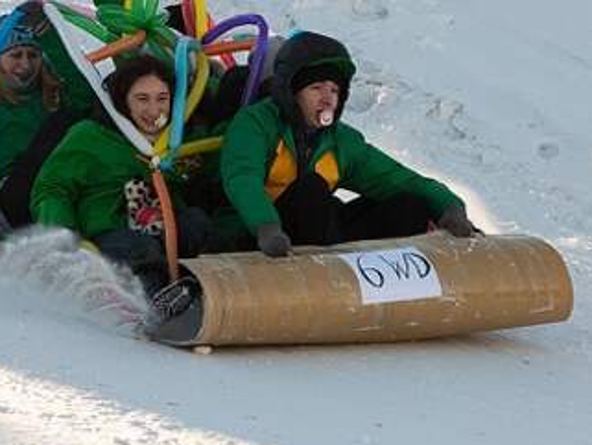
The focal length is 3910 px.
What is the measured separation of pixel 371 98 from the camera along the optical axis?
17.8 meters

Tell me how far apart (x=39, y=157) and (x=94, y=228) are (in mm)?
654

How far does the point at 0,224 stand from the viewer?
1265 cm

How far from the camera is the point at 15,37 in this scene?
42.3 feet

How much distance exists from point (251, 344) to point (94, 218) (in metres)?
1.07

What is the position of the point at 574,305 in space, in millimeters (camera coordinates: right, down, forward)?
(941, 281, 13206)

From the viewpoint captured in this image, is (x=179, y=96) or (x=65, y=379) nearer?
(x=65, y=379)

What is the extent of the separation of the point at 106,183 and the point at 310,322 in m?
1.23

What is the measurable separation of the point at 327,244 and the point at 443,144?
498 centimetres

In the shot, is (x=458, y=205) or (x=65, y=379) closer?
(x=65, y=379)

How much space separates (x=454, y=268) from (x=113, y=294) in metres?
1.01

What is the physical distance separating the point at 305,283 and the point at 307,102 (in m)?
0.97

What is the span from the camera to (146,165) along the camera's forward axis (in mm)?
11933

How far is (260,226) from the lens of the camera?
11.4 m

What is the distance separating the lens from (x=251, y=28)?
59.5ft

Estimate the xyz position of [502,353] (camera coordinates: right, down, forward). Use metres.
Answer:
(0.62, 0.39, 11.67)

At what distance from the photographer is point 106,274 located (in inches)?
450

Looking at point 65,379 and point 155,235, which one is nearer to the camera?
point 65,379

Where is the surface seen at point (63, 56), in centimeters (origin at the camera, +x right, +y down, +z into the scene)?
(-77, -55, 1302)

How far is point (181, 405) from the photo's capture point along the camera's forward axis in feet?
31.2

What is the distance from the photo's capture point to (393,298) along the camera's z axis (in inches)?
440
